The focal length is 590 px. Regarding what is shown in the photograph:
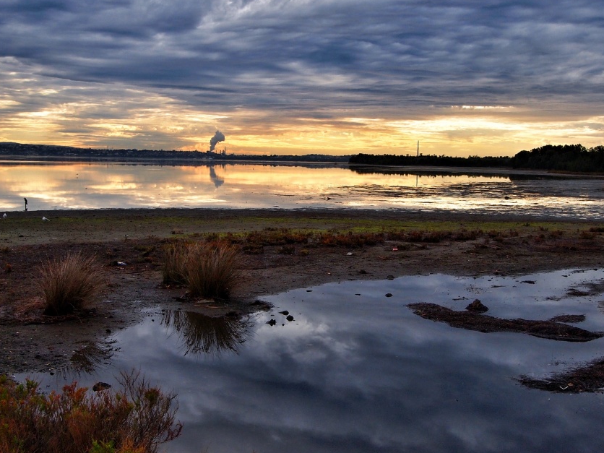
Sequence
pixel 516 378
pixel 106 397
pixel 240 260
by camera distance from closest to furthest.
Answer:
pixel 106 397 < pixel 516 378 < pixel 240 260

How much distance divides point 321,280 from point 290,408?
6.58m

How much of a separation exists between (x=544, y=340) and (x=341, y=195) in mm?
33143

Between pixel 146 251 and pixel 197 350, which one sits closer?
pixel 197 350

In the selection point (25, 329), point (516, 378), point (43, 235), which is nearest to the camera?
point (516, 378)

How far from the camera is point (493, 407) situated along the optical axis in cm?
642

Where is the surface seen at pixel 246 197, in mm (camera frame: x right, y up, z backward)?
(-3682, 1912, -39456)

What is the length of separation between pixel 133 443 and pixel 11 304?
649 cm

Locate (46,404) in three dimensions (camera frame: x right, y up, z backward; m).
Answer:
(-2.14, -1.49, -4.89)

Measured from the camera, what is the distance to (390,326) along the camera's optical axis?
369 inches

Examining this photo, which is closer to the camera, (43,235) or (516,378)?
(516,378)

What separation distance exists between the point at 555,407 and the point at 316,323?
4.00m

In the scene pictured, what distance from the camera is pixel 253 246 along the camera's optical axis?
16.5 meters

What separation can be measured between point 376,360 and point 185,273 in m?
4.85

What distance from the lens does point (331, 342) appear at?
8.55 m

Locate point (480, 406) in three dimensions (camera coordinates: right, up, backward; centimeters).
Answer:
(194, -196, -642)

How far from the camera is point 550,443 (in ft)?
18.4

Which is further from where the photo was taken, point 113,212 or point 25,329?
point 113,212

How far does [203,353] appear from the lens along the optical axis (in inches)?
317

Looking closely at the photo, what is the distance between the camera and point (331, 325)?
9401 mm

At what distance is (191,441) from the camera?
5.46 meters

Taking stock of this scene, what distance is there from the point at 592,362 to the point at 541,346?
0.79 meters

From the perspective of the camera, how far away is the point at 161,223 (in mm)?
23344
